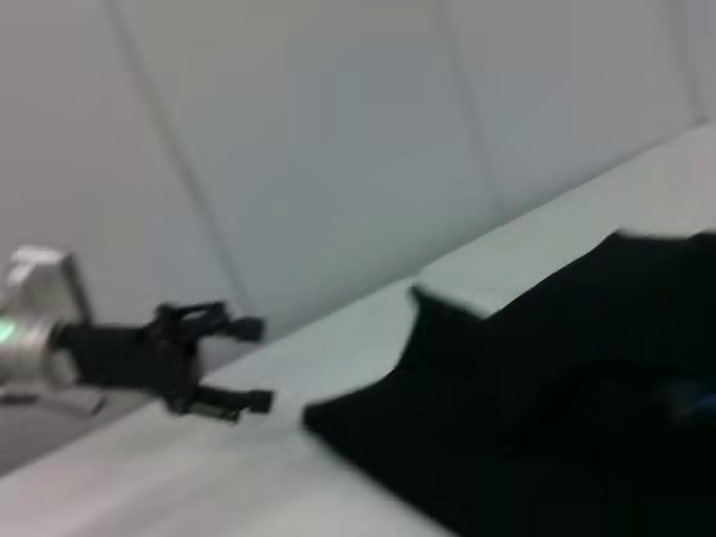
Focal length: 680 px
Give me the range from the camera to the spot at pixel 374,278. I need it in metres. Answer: Around 0.928 m.
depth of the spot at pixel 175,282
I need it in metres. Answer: Approximately 0.825 m.
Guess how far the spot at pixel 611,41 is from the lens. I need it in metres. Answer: It's about 1.035 m away.
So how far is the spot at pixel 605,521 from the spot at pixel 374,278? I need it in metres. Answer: Just about 0.604 m.
